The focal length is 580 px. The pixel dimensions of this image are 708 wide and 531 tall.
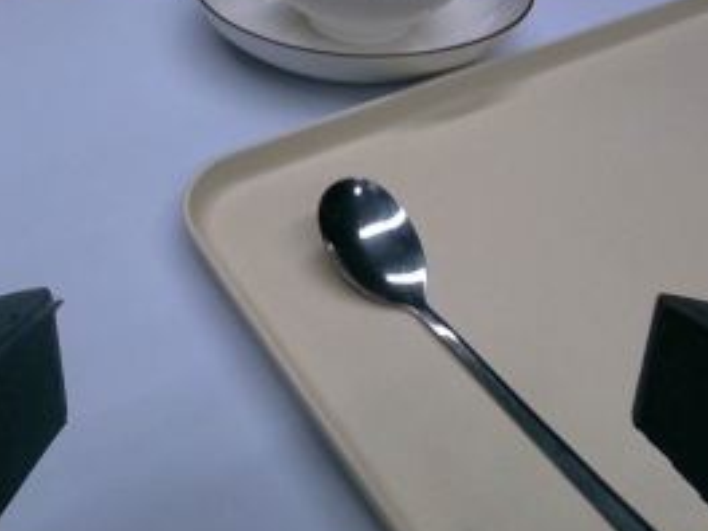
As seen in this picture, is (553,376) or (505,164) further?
(505,164)

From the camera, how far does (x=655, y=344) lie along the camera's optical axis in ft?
0.298

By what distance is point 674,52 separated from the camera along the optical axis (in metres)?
0.343

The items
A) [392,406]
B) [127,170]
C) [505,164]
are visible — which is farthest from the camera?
[505,164]

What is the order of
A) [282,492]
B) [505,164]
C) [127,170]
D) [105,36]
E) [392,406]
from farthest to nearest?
[105,36]
[505,164]
[127,170]
[392,406]
[282,492]

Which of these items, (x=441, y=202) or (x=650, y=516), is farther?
(x=441, y=202)

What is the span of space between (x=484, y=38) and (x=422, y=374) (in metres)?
0.172

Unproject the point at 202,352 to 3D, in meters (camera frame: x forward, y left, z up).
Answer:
(0.186, 0.050, -0.029)

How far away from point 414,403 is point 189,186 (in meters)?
0.115

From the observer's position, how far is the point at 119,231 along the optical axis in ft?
0.712

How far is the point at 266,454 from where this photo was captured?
16.6 centimetres

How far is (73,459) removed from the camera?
15.7cm

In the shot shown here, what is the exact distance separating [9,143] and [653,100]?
308 millimetres

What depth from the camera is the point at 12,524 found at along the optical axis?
14.4cm

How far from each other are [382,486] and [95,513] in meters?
0.079

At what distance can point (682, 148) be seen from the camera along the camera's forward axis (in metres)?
0.283

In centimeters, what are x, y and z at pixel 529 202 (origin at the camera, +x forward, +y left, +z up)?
(24.9, -7.1, 2.6)

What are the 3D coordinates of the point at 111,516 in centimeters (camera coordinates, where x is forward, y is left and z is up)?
(14.9, 6.5, -6.8)

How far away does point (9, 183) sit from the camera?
0.228 meters

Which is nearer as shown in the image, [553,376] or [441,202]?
[553,376]

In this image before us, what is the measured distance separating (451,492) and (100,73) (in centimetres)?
25.6

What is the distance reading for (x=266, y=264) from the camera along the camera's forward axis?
0.211 meters

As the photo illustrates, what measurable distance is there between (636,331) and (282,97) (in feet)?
0.608
